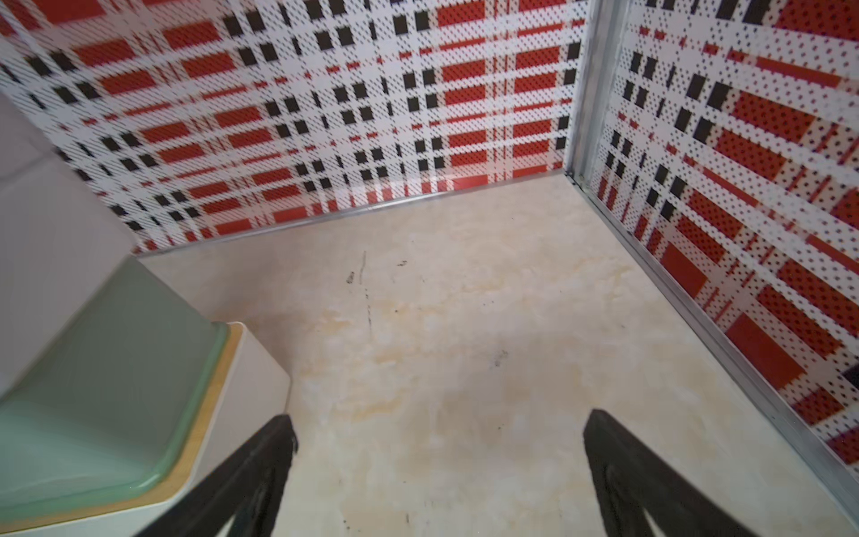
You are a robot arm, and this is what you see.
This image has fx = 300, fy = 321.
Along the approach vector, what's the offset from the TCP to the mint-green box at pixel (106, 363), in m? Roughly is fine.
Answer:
0.07 metres
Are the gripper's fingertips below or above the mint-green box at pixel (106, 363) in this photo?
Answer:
below
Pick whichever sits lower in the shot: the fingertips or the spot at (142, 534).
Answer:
the spot at (142, 534)
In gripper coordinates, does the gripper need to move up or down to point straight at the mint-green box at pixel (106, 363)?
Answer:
down
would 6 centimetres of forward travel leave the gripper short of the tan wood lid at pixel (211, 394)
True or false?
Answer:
true
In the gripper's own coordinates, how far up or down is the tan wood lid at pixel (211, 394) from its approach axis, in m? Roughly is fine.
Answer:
0.10 metres down
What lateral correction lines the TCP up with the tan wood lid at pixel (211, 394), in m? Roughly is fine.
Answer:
0.17 metres left
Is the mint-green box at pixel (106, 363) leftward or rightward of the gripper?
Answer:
left
